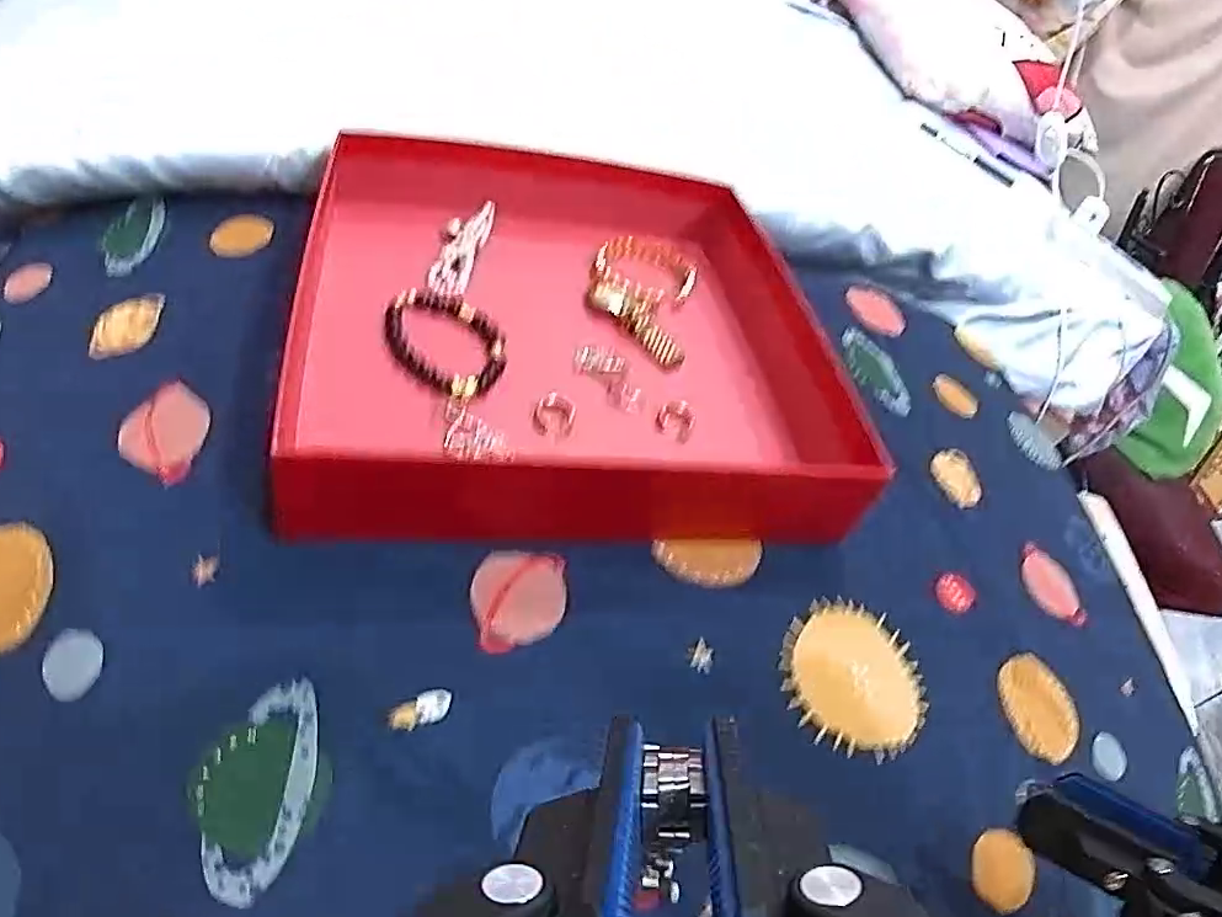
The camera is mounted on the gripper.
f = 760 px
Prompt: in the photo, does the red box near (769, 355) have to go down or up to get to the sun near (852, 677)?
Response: Down.

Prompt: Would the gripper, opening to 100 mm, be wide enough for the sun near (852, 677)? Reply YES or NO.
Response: YES.

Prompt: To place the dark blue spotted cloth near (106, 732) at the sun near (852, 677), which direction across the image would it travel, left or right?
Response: Right.

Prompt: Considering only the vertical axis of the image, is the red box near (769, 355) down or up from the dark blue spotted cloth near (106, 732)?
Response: Up.

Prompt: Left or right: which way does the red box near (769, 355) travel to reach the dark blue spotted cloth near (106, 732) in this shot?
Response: Left.

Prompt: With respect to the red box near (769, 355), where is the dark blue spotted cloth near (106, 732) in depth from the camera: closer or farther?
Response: Closer.

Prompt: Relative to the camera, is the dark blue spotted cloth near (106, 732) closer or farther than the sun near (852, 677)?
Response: Closer.

